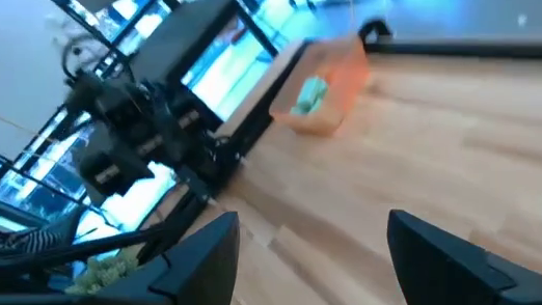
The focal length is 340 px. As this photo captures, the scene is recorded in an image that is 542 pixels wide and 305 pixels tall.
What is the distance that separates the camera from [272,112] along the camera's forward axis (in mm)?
640

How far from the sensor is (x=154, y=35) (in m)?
1.445

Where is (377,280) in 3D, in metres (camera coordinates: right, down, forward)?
(0.127, 0.153, 0.390)

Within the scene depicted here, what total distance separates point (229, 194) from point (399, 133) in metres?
0.351

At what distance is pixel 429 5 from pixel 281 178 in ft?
6.655

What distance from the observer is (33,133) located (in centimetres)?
258.7

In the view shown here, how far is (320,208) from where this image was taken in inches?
20.25

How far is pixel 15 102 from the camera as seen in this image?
247.0cm

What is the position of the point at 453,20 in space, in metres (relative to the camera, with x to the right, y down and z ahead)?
(1.037, -0.752, 1.892)

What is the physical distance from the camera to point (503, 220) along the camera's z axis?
0.342m

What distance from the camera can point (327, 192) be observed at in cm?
52.4

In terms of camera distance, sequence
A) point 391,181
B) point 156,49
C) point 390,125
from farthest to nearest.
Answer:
point 156,49 → point 390,125 → point 391,181

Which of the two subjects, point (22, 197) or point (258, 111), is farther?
point (22, 197)

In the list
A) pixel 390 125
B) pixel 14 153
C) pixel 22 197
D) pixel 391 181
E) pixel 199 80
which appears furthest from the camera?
pixel 199 80

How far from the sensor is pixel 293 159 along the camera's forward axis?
0.628 meters

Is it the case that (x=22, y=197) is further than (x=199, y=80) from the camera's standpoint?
No

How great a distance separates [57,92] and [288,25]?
2.006 meters

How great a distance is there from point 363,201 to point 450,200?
0.377ft

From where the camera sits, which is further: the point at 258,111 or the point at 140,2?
the point at 140,2

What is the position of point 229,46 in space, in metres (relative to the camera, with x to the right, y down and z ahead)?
(-0.411, -1.076, 3.483)

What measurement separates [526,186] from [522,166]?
0.083 ft

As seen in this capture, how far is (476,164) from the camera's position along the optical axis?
0.397 metres

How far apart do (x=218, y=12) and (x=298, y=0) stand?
8.061 feet
